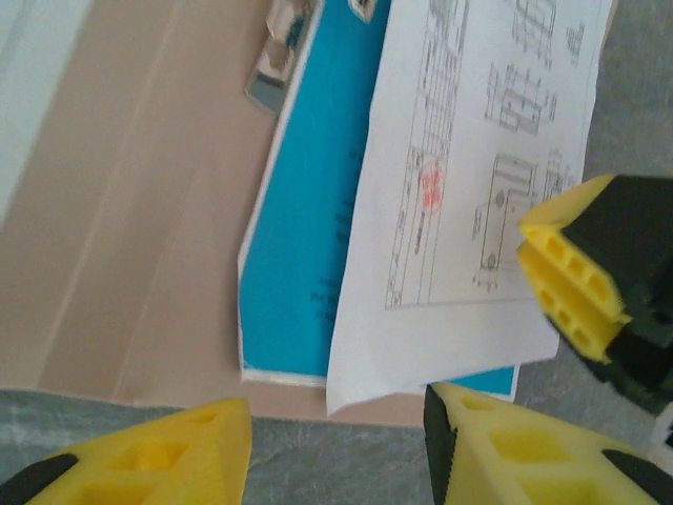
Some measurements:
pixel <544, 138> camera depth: 258 mm
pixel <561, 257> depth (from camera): 169 mm
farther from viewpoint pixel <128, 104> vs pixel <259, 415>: pixel <259, 415>
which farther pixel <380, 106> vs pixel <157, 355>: pixel <380, 106>
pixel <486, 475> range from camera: 59 mm
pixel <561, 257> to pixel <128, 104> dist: 167 mm
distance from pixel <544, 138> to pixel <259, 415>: 232 mm
